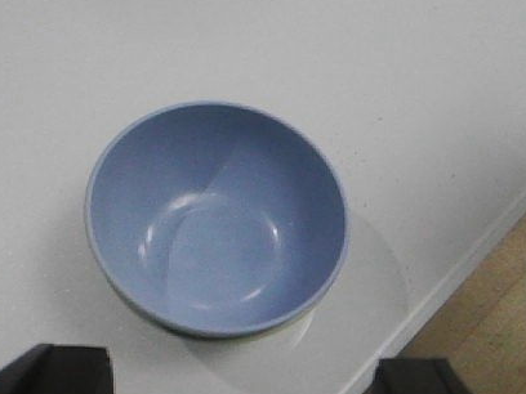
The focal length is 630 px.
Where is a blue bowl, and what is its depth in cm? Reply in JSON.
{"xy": [217, 220], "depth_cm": 37.4}
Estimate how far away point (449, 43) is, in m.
0.45
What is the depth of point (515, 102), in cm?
43.5
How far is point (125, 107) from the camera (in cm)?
42.1
